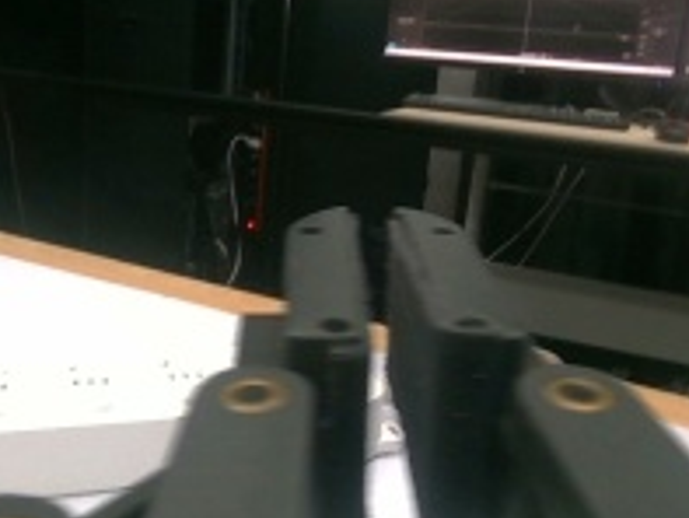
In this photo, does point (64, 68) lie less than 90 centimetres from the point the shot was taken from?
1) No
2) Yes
1
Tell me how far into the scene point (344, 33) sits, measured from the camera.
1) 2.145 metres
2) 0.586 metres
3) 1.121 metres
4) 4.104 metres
1
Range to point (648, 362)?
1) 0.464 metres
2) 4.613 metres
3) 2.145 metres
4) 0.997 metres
3
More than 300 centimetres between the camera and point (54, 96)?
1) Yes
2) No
2
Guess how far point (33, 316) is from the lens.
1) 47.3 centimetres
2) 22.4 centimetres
1
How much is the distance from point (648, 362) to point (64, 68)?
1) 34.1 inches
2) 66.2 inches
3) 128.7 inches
2
